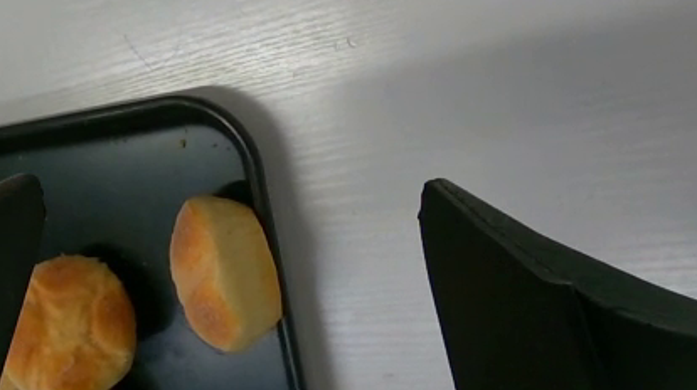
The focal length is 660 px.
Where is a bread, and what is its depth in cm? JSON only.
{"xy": [226, 279], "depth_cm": 25.9}
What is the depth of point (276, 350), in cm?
31.2
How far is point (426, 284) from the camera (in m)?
0.29
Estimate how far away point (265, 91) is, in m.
0.30
